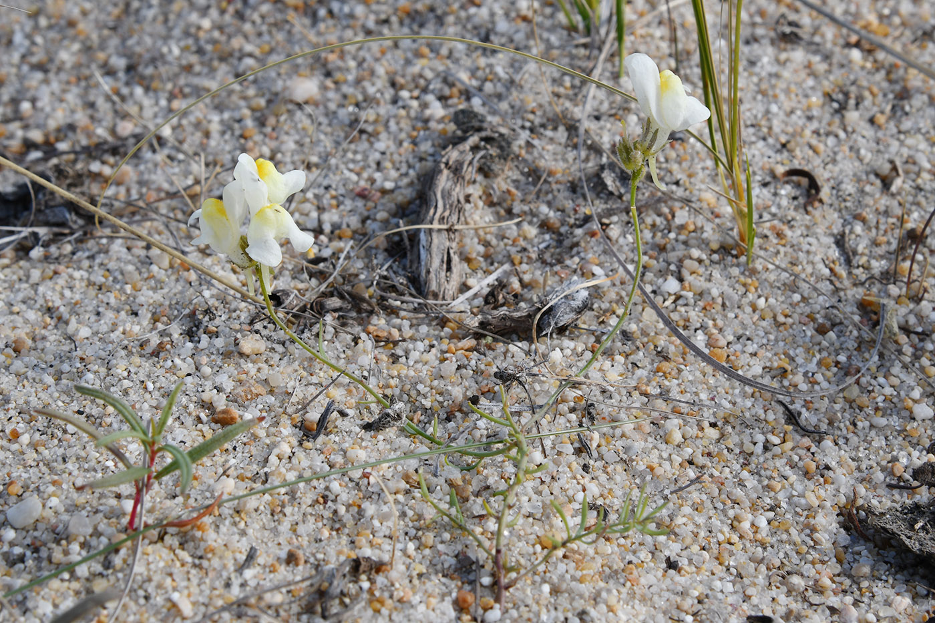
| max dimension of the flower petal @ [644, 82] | 1.2 cm |
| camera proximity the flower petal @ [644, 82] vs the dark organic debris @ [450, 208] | the flower petal |
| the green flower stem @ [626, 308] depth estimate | 18.5 cm |
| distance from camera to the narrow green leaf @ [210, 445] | 16.1 cm |
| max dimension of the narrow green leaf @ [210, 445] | 2.0 cm |
